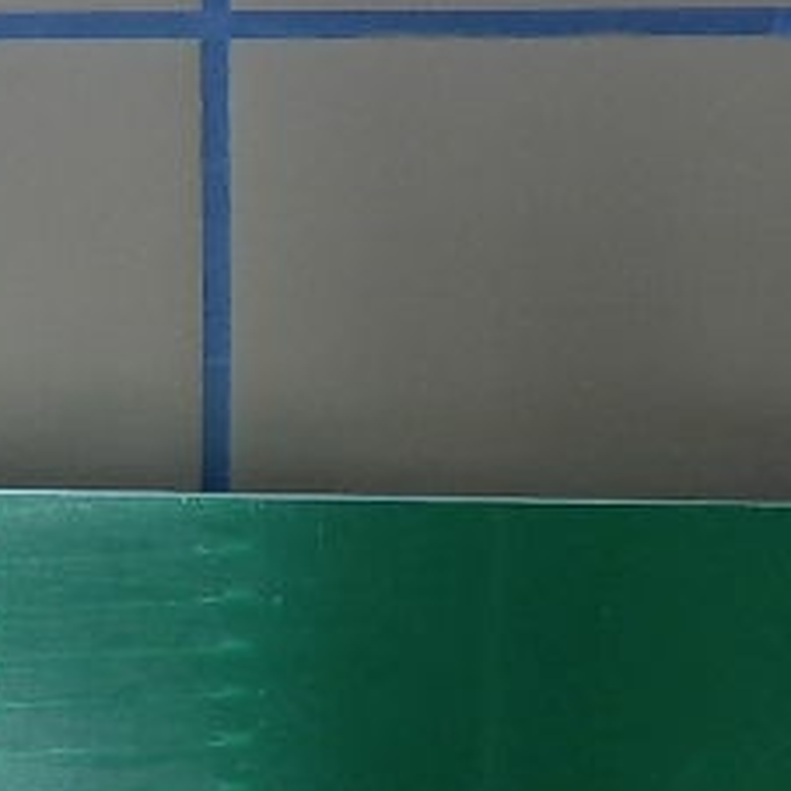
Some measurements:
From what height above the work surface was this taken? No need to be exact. 57 cm.
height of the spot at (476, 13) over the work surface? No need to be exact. 0 cm.
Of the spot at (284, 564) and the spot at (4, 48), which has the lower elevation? The spot at (4, 48).
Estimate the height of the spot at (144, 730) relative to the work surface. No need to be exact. 7 cm.
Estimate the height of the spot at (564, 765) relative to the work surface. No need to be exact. 7 cm.
